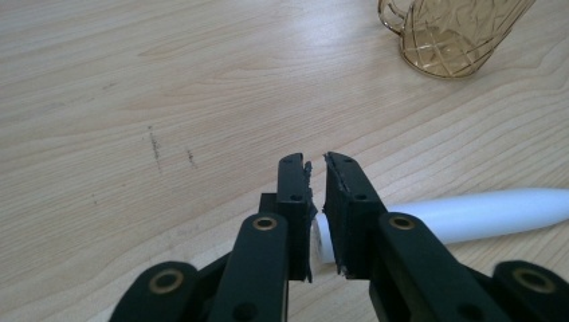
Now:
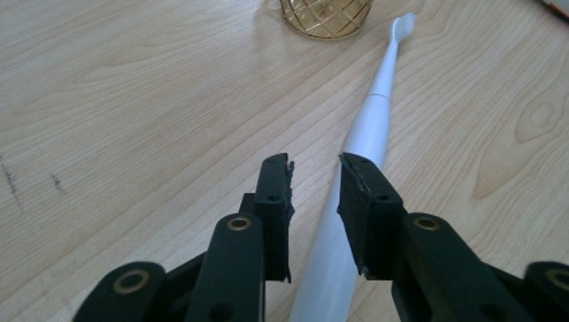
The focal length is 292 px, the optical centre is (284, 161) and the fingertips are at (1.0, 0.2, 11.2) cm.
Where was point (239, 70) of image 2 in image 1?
[356, 91]
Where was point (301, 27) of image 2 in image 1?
[418, 63]
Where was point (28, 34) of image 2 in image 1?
[184, 35]
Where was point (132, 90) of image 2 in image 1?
[260, 92]
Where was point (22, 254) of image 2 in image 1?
[156, 209]
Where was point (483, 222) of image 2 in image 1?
out of view
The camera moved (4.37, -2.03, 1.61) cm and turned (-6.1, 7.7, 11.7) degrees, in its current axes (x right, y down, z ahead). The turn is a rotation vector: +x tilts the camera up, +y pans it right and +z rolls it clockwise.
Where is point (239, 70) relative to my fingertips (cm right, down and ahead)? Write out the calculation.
In image 1: (356, 91)
Lens distortion: small
Corrected for the turn = (356, 91) rotated by (6.1, -7.7, -11.7) degrees = (298, 50)
Parallax in x = 298 - 239 = 59 px
Pixels from centre = 298 - 284 = 14 px
Depth = (focal length · move right - pixels from centre · move ahead) / parallax = (292 · 4.37 - 14 · 1.61) / 59 = (1276.04 - 22.54) / 59 = 1253.5 / 59 = 21.2 cm
Right of the camera = (x - centre x) · depth / focal length = (239 - 284) · 21.2 / 292 = -3.3 cm
Down from the camera = (y - centre y) · depth / focal length = (70 - 161) · 21.2 / 292 = -6.6 cm
Offset = (right, down, depth) - fingertips = (-3.3, -6.6, 21.2) - (1.0, 0.2, 11.2) = (-4.3, -6.8, 10.0) cm
If I closed now, would that point be between the fingertips? no
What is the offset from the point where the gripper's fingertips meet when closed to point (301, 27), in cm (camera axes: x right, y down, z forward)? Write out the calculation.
In image 1: (418, 63)
Lens distortion: small
Corrected for the turn = (418, 63) rotated by (6.1, -7.7, -11.7) degrees = (353, 11)
Parallax in x = 353 - 301 = 52 px
Pixels from centre = 353 - 284 = 69 px
Depth = (focal length · move right - pixels from centre · move ahead) / parallax = (292 · 4.37 - 69 · 1.61) / 52 = (1276.04 - 111.09) / 52 = 1164.95 / 52 = 22.4 cm
Right of the camera = (x - centre x) · depth / focal length = (301 - 284) · 22.4 / 292 = 1.3 cm
Down from the camera = (y - centre y) · depth / focal length = (27 - 161) · 22.4 / 292 = -10.3 cm
Offset = (right, down, depth) - fingertips = (1.3, -10.3, 22.4) - (1.0, 0.2, 11.2) = (0.3, -10.5, 11.2) cm
If I closed now, would that point be between the fingertips? no
